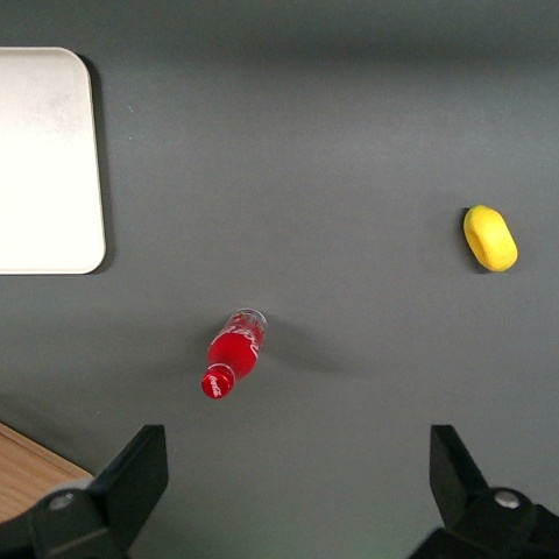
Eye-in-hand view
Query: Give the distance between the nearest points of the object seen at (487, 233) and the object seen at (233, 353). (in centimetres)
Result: about 27 centimeters
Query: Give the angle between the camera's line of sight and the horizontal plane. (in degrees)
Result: about 78°
